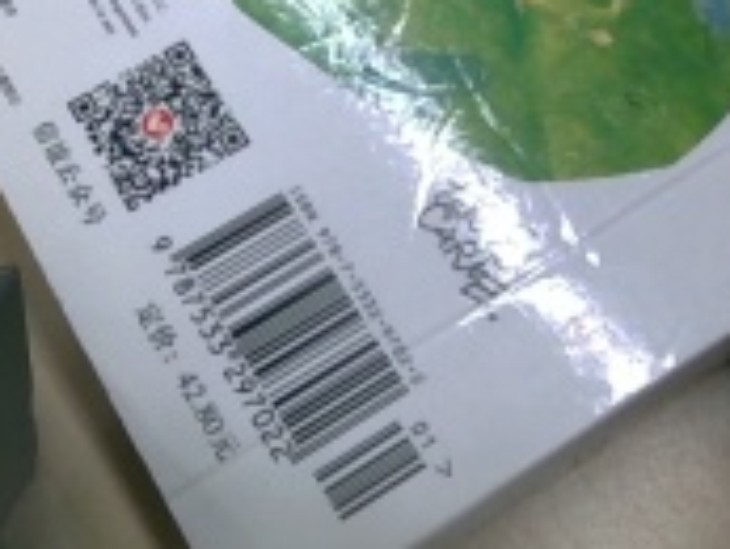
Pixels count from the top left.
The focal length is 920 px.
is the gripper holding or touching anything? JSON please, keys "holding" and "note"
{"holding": null, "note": "no grasp visible, only a dark shape at the left edge that may be part of the gripper"}
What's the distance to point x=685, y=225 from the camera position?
approximately 11.2 cm
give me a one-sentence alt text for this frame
A tilted, slightly blurry close-up of a glossy white printed cover with codes and Chinese text, lying on a beige surface.
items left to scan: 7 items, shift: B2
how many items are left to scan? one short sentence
There are 7 items left to scan.
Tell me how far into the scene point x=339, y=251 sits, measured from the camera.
approximately 11.2 cm
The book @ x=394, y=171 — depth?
approximately 11.5 cm
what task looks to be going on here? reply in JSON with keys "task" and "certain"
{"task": "possibly scanning or handling a book", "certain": false}
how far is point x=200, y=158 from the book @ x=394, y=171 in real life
approximately 2.5 cm
